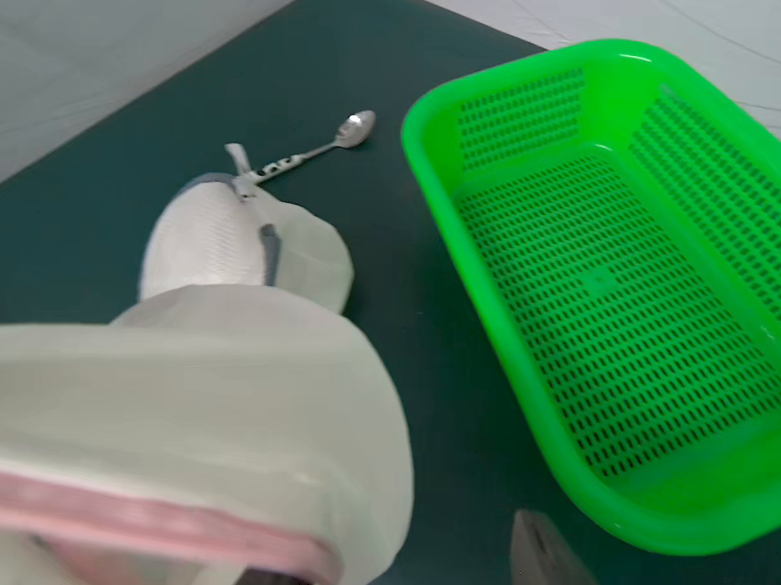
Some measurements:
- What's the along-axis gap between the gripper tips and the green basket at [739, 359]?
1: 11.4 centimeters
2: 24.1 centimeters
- 2
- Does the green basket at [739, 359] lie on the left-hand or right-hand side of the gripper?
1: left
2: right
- 2
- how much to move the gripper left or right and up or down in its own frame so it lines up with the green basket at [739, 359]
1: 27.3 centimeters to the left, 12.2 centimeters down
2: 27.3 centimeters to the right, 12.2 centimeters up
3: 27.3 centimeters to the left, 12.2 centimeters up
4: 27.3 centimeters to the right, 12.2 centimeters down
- 4
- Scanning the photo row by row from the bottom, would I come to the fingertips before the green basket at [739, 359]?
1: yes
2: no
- 1
